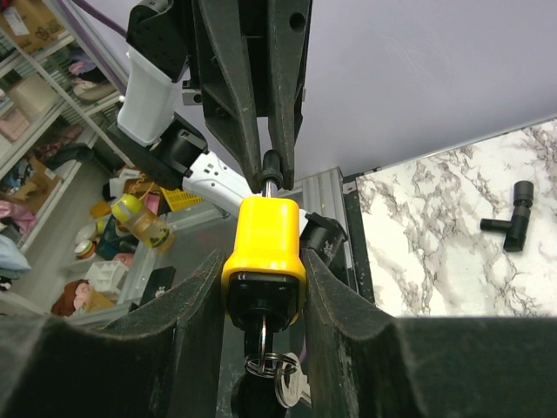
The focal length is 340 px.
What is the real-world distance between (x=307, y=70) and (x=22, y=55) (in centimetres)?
215.5

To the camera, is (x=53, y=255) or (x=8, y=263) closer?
(x=8, y=263)

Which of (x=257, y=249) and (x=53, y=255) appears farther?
(x=53, y=255)

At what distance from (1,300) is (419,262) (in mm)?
1957

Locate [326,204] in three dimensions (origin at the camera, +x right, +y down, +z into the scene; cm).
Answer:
(10.2, -1.5, 75.7)

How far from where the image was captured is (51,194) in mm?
2037

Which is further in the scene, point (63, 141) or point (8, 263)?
point (63, 141)

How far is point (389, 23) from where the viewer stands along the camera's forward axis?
22.83 inches

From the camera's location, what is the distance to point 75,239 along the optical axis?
243.3cm

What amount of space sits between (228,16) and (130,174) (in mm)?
2415

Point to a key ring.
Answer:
(271, 370)

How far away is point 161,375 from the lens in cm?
6.3

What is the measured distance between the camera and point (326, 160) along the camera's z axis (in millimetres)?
803

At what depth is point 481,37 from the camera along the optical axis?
1.936ft

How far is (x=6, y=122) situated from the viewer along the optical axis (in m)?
1.916

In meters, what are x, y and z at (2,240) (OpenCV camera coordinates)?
(-1.327, 0.142, 1.608)

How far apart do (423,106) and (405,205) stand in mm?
209

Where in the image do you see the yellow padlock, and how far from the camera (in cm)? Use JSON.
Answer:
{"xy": [264, 233], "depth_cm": 11.8}

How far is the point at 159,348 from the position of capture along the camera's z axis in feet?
0.204
